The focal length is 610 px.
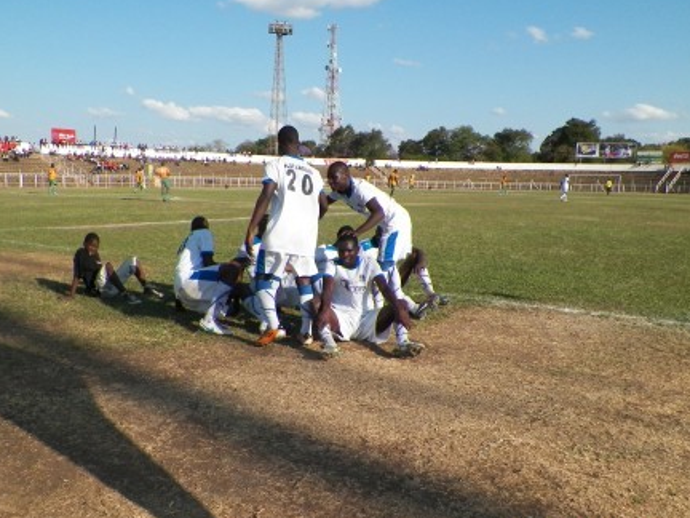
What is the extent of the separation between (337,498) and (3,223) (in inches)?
622

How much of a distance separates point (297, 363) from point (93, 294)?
12.3ft

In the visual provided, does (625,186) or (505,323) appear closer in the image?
(505,323)

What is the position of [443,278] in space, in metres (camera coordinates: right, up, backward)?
(1.48, -0.31, -9.34)

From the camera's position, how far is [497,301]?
25.4 ft

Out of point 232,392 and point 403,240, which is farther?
point 403,240

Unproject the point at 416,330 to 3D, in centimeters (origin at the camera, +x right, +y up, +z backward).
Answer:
(73, -74, -628)

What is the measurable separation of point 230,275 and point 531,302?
3.79 meters

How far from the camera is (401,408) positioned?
412cm

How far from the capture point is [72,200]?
2666 centimetres

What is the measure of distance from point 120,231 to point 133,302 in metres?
7.89

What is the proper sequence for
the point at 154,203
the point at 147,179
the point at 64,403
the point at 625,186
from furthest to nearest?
1. the point at 625,186
2. the point at 147,179
3. the point at 154,203
4. the point at 64,403

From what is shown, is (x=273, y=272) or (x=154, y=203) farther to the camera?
(x=154, y=203)

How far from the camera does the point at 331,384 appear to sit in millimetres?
4597

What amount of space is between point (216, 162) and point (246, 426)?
70.4 meters

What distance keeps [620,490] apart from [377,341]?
292 cm

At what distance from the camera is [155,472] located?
3119 mm

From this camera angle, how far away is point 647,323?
669 cm

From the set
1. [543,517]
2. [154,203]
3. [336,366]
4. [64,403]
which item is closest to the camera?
[543,517]

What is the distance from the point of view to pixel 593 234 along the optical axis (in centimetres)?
1727

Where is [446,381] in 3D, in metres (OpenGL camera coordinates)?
(0.78, -0.95, -4.74)

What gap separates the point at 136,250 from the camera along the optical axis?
11.3m

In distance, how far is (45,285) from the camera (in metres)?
7.98
